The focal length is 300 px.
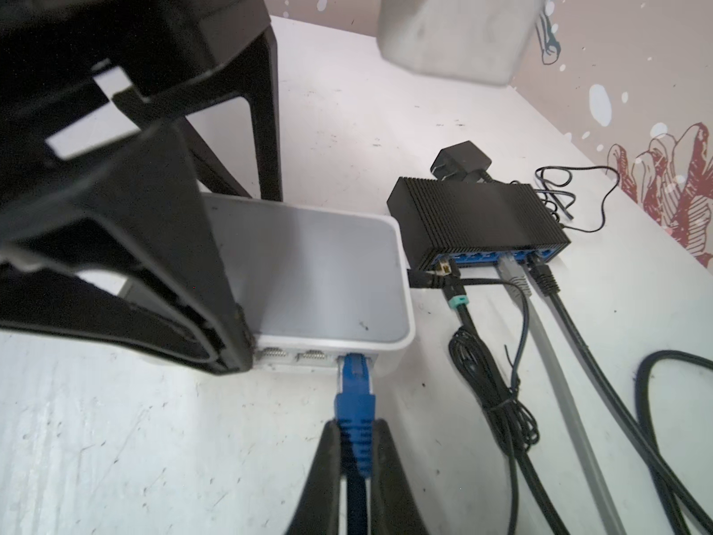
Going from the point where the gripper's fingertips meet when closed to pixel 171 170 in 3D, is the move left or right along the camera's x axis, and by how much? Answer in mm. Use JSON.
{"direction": "left", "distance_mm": 31}

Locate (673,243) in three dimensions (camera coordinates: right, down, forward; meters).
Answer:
(0.392, -0.028, 0.371)

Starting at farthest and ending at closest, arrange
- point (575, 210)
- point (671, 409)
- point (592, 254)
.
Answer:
1. point (575, 210)
2. point (592, 254)
3. point (671, 409)

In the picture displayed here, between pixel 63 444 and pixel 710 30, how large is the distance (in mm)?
691

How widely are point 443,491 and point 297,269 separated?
4.87 inches

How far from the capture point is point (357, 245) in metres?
0.13

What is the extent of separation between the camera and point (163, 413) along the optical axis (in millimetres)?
133

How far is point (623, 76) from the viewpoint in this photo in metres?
0.44

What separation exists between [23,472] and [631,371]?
35.0cm

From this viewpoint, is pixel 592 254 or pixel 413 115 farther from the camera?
pixel 413 115

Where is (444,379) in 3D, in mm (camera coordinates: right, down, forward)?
(52, 62, 180)

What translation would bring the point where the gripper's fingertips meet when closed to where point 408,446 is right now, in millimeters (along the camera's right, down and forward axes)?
(28, 36, 59)

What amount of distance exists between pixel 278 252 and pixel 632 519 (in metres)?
0.23

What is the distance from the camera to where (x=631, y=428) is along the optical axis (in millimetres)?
188

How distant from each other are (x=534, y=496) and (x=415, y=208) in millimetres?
170

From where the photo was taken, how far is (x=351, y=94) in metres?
0.36

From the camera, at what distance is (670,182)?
1.344 ft

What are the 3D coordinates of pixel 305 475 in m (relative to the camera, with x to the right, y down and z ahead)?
(-0.023, 0.087, 0.135)

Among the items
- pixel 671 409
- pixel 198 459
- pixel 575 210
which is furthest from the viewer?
pixel 575 210

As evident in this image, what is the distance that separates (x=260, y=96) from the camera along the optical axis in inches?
4.56

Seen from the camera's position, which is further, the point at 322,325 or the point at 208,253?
the point at 322,325

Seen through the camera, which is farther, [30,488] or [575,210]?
[575,210]

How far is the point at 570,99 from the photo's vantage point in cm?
50.4

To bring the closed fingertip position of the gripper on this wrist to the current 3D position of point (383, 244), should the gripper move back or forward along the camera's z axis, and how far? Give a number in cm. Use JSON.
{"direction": "forward", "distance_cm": 4.2}

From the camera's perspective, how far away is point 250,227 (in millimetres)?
125

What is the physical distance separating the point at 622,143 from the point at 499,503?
52.8 centimetres

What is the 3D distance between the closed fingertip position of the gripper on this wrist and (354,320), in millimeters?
35
